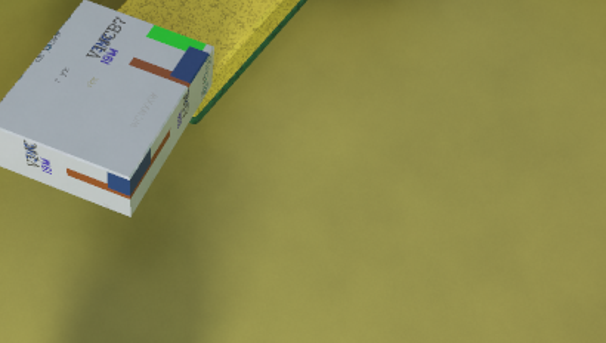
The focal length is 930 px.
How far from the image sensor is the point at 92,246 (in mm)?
452

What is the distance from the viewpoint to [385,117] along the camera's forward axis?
48.1 cm

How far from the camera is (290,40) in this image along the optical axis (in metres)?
0.506

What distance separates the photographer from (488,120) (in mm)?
479

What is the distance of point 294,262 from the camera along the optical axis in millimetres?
445

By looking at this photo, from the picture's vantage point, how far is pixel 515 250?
444 millimetres

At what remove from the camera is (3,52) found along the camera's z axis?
1.575 ft

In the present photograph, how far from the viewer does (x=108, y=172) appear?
1.287ft

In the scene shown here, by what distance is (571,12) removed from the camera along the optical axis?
510 millimetres
